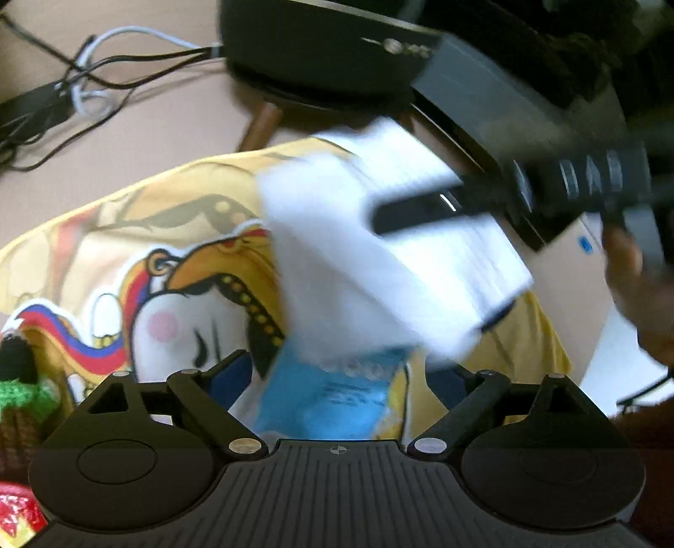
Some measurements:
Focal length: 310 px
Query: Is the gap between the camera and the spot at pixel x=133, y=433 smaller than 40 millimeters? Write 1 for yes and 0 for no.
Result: 0
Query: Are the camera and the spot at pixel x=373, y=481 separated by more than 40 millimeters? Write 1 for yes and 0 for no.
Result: 1
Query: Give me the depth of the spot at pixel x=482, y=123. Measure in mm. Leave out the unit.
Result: 302
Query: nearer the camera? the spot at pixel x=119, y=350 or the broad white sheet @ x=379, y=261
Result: broad white sheet @ x=379, y=261
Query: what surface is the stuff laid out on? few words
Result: yellow cartoon-print cloth on a beige surface
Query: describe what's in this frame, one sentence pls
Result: A wrist or gripper camera looks down past its black jaws at a yellow cartoon-print cloth with a light blue packet on it, while a blurry white sheet or cloth hangs near another black tool at the right and cables lie at the upper left.
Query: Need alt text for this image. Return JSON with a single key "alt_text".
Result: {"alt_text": "Gripper camera view of a blurry white sheet or cloth above a yellow cartoon-print cloth, with black gripper jaws along the bottom edge"}
